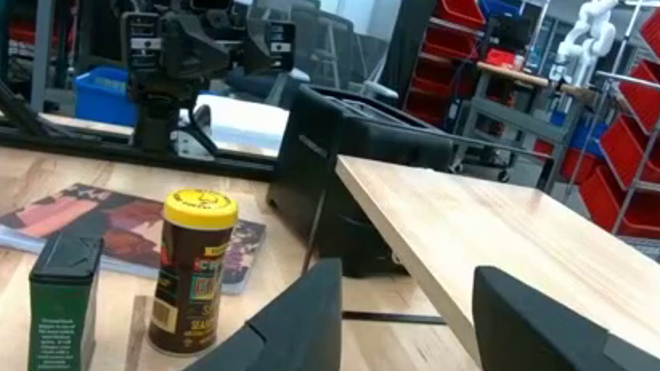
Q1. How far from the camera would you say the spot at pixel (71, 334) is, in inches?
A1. 11.9

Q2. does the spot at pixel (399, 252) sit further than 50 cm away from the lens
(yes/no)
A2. no

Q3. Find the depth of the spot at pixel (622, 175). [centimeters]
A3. 277.2

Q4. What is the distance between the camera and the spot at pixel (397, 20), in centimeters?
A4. 439.6

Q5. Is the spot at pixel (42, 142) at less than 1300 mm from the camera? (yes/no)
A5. yes

